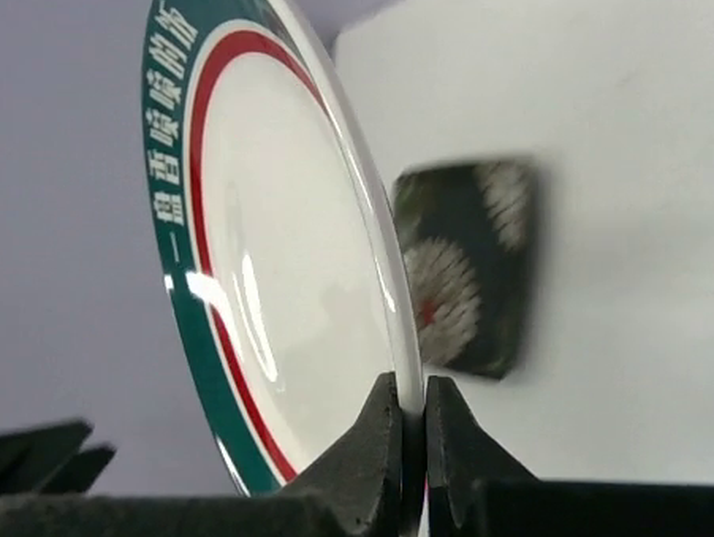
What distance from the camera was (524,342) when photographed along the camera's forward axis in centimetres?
51.2

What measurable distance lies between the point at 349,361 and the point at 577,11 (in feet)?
1.421

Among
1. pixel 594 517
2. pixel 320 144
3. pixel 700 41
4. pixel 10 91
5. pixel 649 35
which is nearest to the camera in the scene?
pixel 594 517

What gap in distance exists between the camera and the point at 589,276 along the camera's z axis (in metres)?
0.465

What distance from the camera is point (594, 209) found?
46.7cm

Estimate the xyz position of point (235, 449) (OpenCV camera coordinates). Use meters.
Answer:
(-0.051, 0.076, 0.266)

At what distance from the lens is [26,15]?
70.6cm

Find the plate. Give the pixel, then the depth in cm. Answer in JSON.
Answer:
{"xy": [279, 224], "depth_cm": 21.2}

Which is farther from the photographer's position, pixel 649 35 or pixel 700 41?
pixel 649 35

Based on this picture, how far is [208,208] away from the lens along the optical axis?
9.78 inches

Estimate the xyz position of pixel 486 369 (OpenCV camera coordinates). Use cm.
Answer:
(11.1, 8.6, 52.1)

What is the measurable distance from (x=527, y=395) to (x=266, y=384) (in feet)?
1.035

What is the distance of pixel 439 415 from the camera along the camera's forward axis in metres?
0.111

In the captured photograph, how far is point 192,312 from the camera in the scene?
275mm

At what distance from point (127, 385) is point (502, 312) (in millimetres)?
483

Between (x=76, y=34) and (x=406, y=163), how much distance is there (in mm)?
396

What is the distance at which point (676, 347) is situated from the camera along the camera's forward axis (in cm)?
39.7

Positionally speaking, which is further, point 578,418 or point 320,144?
point 578,418
